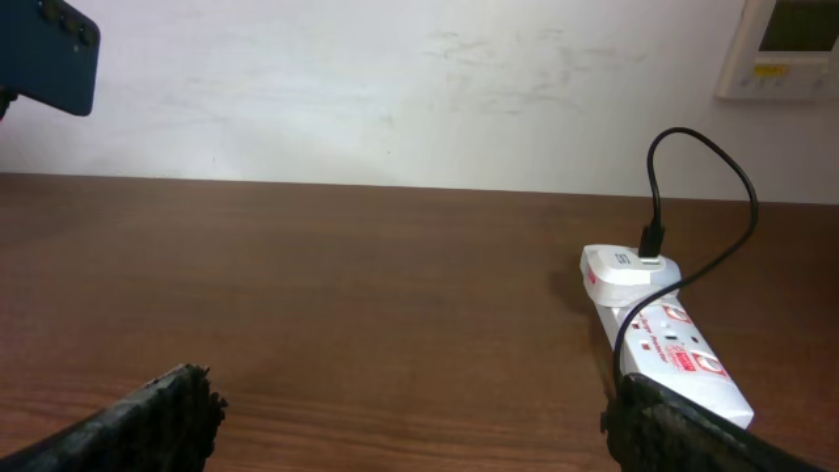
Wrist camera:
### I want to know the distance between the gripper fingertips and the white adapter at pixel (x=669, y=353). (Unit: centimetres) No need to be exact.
approx. 28 centimetres

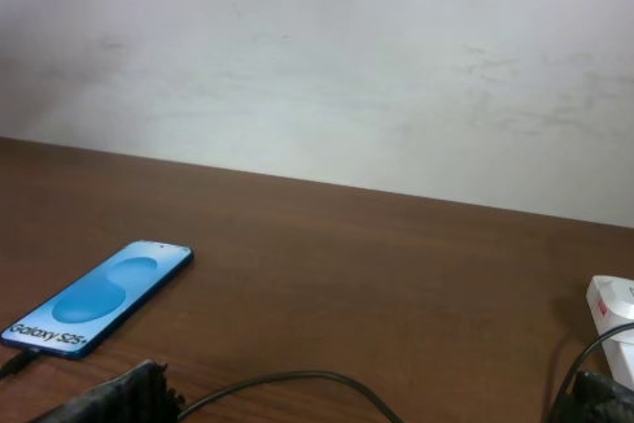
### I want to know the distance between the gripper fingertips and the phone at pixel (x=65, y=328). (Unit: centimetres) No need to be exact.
approx. 34 centimetres

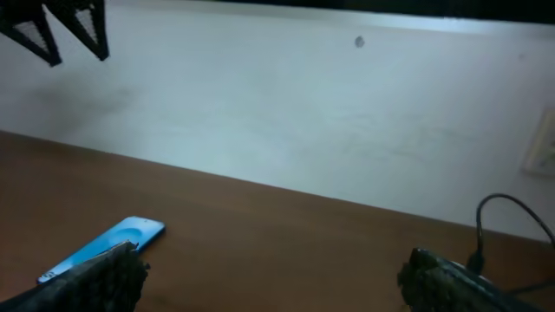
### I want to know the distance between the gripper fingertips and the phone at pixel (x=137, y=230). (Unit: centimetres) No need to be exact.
approx. 41 centimetres

